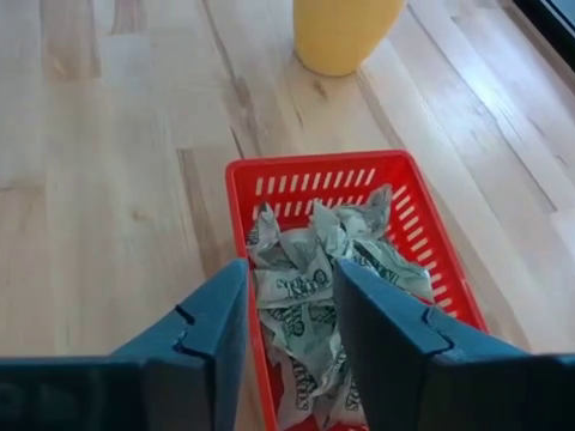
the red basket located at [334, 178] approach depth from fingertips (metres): 0.131
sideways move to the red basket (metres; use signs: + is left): -0.032
